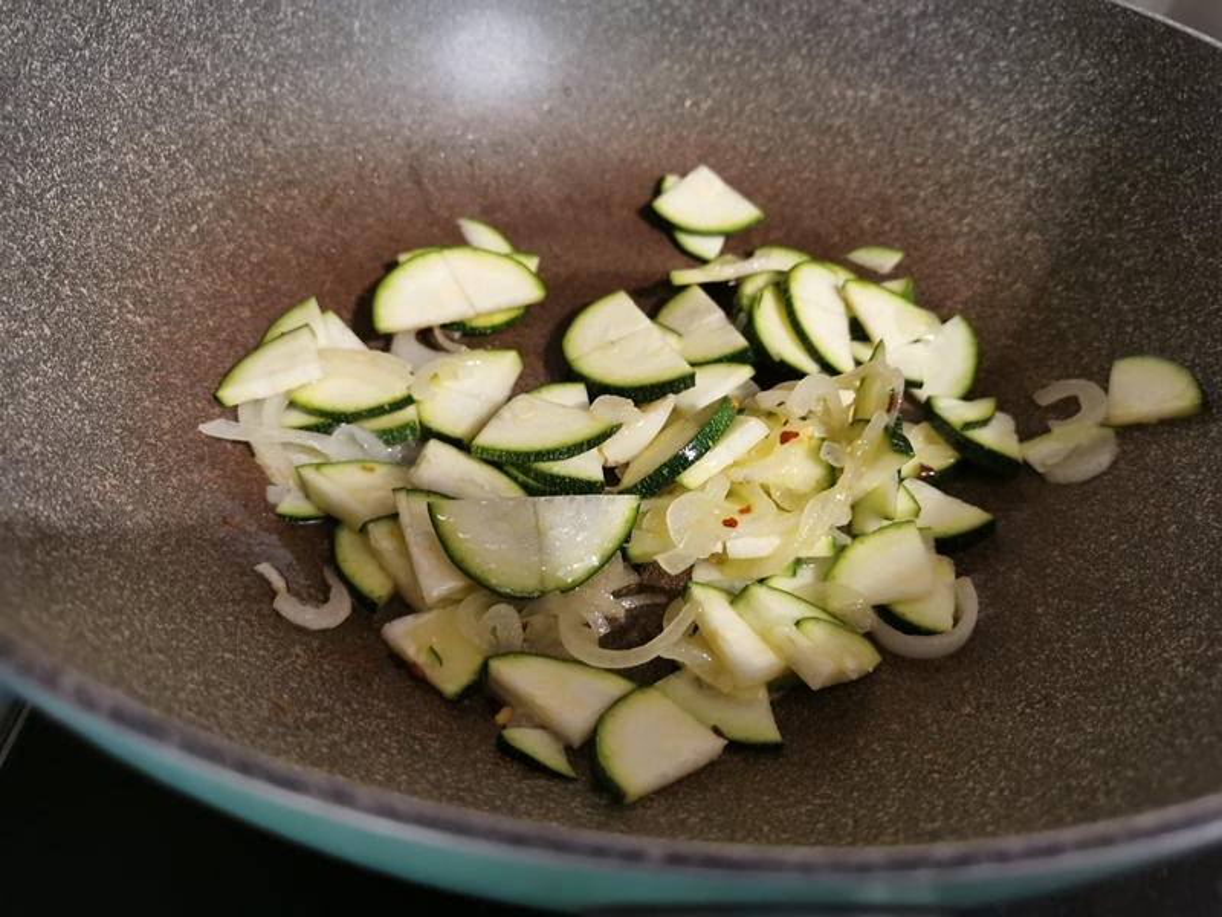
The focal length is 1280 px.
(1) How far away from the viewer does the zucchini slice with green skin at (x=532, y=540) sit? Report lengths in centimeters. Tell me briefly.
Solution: About 29 centimeters from the camera.
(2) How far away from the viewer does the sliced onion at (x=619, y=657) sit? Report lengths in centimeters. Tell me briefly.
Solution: About 29 centimeters from the camera.
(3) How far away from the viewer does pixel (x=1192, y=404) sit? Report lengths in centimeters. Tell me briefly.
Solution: About 31 centimeters from the camera.
